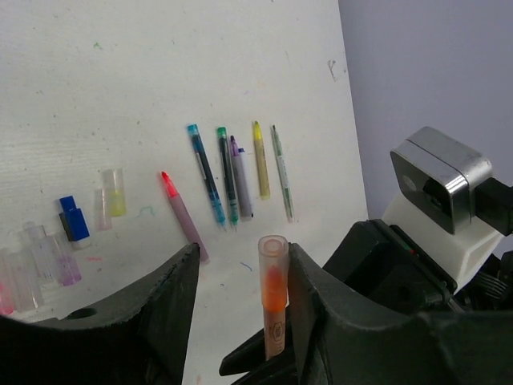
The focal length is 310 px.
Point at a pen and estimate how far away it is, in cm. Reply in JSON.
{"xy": [193, 128], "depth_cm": 33.1}
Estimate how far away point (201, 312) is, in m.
0.327
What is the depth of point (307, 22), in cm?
57.3
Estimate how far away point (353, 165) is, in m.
0.690
